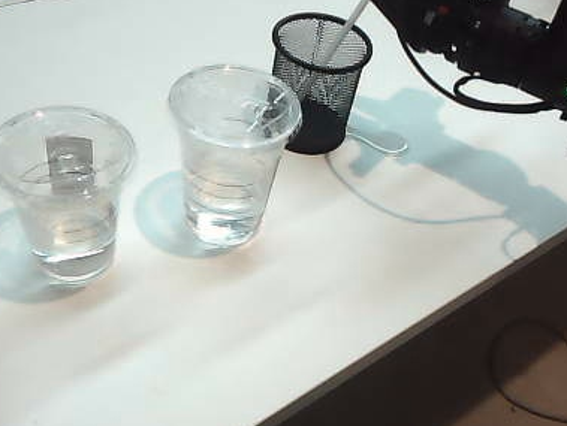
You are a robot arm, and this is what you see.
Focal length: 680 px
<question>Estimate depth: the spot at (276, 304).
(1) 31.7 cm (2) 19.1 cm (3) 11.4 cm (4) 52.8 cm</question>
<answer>(4)</answer>
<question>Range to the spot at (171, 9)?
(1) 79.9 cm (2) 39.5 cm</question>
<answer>(1)</answer>
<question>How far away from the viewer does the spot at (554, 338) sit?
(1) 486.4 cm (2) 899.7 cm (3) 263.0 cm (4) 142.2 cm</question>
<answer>(4)</answer>
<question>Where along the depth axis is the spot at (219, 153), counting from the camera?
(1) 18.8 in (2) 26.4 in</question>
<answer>(1)</answer>
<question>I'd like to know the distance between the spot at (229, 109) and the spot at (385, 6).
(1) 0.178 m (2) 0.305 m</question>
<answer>(1)</answer>
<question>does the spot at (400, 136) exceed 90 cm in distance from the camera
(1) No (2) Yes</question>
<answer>(1)</answer>
